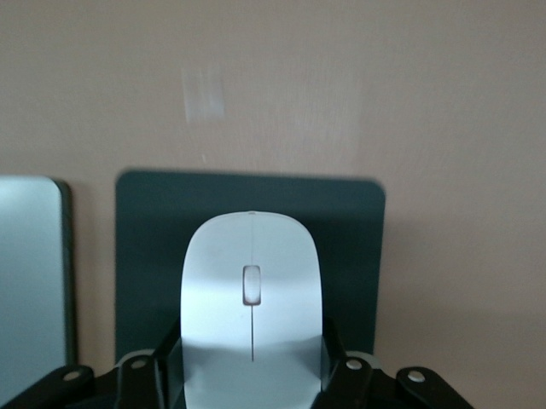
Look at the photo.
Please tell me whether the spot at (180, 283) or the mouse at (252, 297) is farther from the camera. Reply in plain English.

The spot at (180, 283) lies farther out.

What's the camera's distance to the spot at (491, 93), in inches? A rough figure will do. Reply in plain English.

7 in from the camera.

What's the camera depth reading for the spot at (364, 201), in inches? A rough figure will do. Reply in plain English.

About 8 in from the camera.

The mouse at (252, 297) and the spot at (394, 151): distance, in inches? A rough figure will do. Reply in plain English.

Approximately 5 in.

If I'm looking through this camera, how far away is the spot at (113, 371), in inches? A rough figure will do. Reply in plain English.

5 in.

